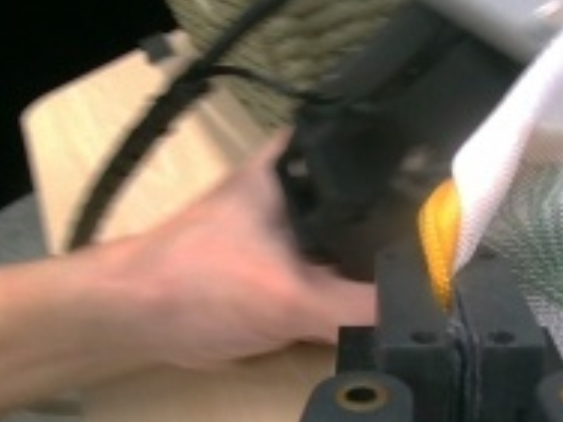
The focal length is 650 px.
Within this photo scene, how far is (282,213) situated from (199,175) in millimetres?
201

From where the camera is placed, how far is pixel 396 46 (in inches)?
5.75

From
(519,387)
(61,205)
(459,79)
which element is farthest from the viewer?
(61,205)

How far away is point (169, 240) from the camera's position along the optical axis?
212 millimetres

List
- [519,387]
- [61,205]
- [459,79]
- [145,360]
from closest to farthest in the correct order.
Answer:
[519,387] < [459,79] < [145,360] < [61,205]

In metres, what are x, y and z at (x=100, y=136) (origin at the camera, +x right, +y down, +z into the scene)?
(-0.121, -0.050, 0.469)

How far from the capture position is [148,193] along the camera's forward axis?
392 millimetres

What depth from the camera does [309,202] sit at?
171 millimetres

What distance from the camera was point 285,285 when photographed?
0.610ft

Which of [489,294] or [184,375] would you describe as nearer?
[489,294]

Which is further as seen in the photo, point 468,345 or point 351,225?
point 351,225

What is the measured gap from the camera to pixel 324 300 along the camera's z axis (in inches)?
7.13

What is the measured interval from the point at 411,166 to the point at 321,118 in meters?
0.03

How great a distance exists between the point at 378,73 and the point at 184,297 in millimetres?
96

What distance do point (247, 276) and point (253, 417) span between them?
0.263 feet

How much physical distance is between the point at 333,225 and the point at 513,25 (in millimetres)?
67

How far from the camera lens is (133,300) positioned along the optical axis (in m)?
0.22

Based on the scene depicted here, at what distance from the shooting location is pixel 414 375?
0.08 meters

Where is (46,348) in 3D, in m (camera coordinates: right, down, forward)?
(-0.083, 0.050, 0.244)

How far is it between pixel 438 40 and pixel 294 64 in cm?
14.2

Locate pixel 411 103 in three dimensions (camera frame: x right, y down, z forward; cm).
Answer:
(3.1, -2.5, 15.3)

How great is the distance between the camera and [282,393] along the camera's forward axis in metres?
0.25
